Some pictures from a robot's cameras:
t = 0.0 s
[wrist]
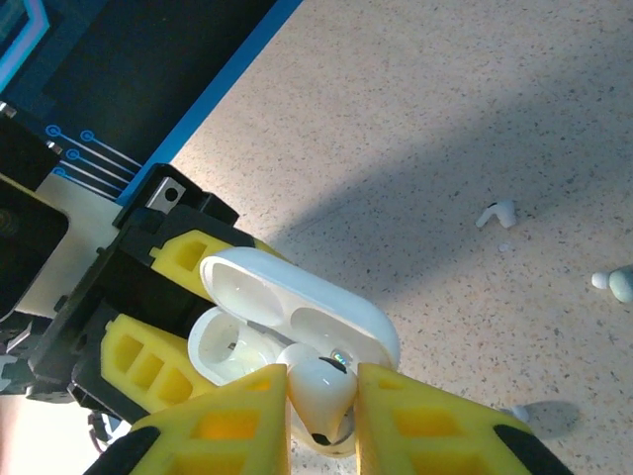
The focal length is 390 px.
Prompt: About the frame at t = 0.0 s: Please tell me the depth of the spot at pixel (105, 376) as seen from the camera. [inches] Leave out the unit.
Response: 5.4

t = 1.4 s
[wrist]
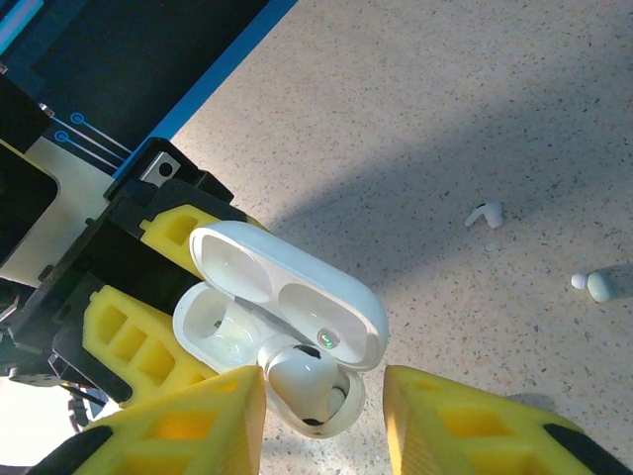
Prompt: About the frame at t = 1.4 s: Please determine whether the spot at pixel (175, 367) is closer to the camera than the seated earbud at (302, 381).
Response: No

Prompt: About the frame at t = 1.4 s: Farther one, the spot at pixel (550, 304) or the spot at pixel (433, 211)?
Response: spot at pixel (433, 211)

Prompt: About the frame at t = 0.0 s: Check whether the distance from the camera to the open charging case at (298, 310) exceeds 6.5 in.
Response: No

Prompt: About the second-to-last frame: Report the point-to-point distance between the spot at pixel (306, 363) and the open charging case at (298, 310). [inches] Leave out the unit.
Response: 0.6

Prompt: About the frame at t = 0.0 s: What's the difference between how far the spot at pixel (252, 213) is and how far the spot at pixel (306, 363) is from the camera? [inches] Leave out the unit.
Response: 14.9

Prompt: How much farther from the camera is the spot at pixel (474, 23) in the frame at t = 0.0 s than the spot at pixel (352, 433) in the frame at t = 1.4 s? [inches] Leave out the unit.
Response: 3.2

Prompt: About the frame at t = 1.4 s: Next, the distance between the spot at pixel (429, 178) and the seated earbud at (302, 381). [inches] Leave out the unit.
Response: 12.0

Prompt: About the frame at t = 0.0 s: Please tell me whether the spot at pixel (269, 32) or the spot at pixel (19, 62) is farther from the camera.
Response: spot at pixel (269, 32)

